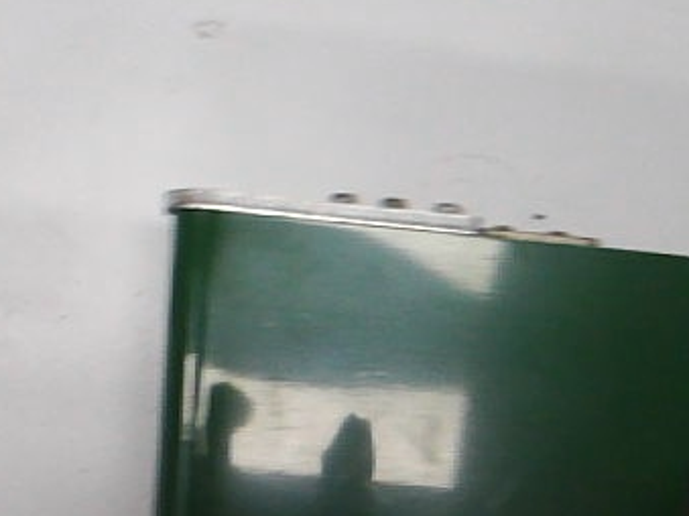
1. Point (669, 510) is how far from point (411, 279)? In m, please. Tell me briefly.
A string stretched from point (411, 279) to point (669, 510) would measure 0.090 meters.
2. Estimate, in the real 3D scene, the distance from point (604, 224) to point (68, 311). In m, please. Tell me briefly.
The real-world distance between point (604, 224) and point (68, 311) is approximately 0.179 meters.
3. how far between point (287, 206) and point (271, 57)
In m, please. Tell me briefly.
The vector from point (287, 206) to point (271, 57) has a length of 0.094 meters.
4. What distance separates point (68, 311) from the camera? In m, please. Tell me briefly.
Along the camera's viewing axis, point (68, 311) is 0.311 meters out.
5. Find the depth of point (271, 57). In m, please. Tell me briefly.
Seen from the camera, point (271, 57) lies at a depth of 0.334 meters.
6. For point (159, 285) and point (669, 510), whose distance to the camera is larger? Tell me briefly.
Comparing point (159, 285) with point (669, 510), the object at greater depth is point (159, 285).
